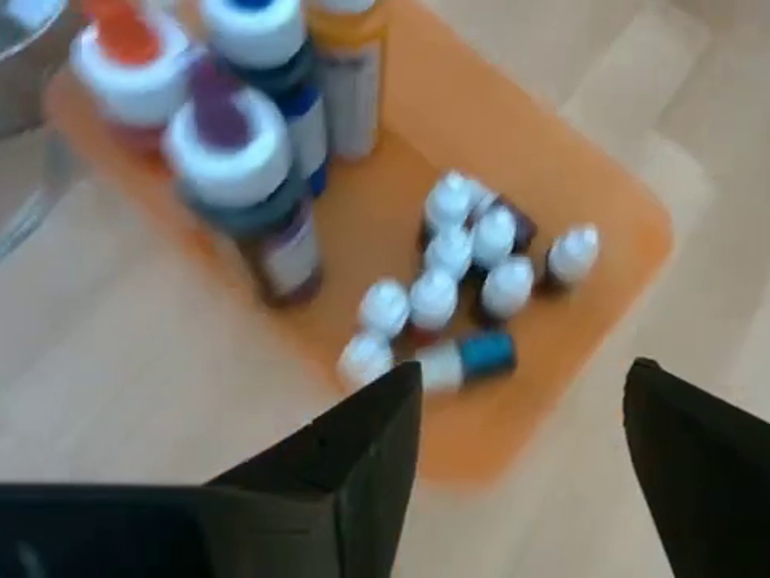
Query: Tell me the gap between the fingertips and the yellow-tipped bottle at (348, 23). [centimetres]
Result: Approx. 13.5 cm.
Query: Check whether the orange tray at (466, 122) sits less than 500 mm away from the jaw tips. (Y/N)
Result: Y.
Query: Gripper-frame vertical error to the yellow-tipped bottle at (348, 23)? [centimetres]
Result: Up: 8.2 cm.
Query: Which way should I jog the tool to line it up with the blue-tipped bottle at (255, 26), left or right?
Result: Left.
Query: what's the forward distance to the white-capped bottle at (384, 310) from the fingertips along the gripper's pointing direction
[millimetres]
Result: Approx. 79 mm.
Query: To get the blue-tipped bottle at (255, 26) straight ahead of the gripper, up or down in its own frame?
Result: Up.
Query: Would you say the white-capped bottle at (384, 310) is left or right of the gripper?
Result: Left.
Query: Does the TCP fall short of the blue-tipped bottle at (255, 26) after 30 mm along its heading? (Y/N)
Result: Y.
